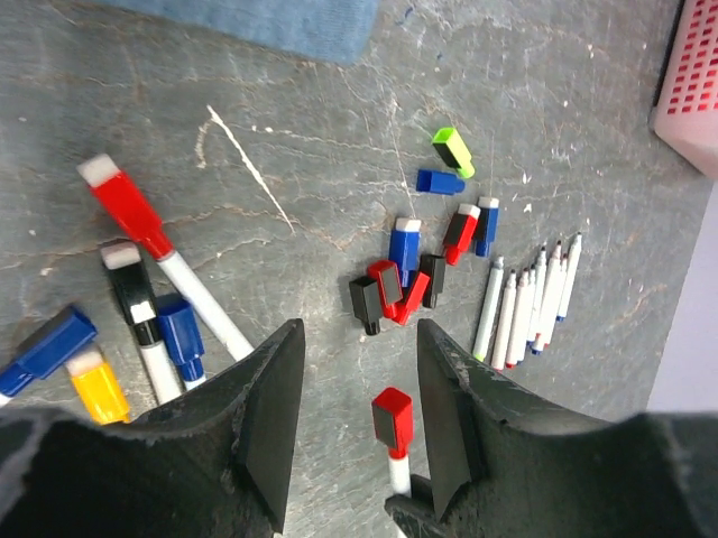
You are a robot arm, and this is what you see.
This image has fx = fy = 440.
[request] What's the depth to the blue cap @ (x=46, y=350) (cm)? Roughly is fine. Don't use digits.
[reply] Fifteen centimetres
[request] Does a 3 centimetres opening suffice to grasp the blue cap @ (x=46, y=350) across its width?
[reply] Yep
